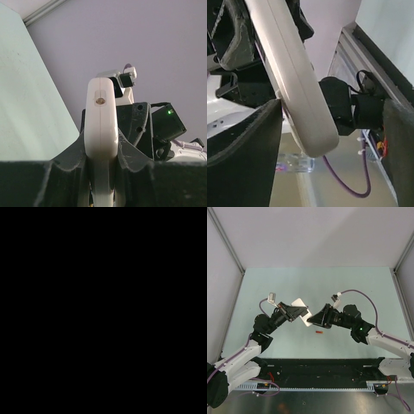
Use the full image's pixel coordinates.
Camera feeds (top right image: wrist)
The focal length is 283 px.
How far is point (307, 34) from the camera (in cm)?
19.9
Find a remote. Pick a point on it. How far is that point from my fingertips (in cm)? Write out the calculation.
Where the fingertips would meet: pixel (332, 105), depth ≈ 14.9 cm
Remote: pixel (278, 42), depth ≈ 12.1 cm
Ahead = object depth - fingertip depth = 12.1 - 14.9 = -2.8 cm
Right of the fingertips ≈ -2.3 cm
Down from the fingertips ≈ -3.0 cm
Straight-line distance = sqrt(ahead^2 + right^2 + down^2) = sqrt((-2.8)^2 + (-2.3)^2 + (-3.0)^2) = 4.7 cm
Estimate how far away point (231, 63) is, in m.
0.180
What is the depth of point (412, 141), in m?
0.093
